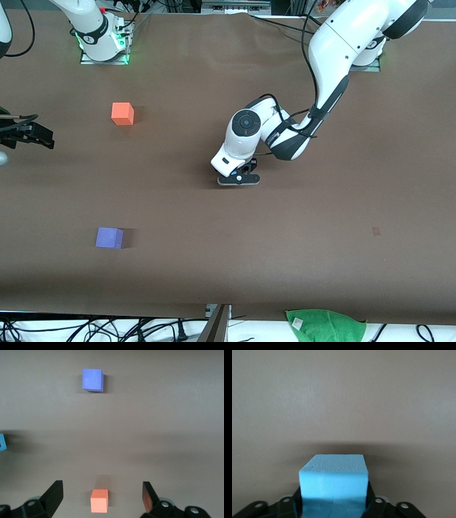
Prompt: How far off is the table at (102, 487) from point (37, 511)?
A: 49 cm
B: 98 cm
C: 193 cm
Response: A

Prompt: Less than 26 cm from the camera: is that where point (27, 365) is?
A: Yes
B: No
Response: B

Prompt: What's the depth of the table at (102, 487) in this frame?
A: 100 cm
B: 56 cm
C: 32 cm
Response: B

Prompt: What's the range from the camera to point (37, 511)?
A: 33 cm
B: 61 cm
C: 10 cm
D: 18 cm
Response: C

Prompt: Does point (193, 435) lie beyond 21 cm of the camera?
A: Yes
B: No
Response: A

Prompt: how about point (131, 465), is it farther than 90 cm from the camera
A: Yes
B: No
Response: B

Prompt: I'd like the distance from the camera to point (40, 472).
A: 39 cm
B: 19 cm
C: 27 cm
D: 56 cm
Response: D

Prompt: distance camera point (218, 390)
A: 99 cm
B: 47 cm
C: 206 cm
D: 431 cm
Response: B

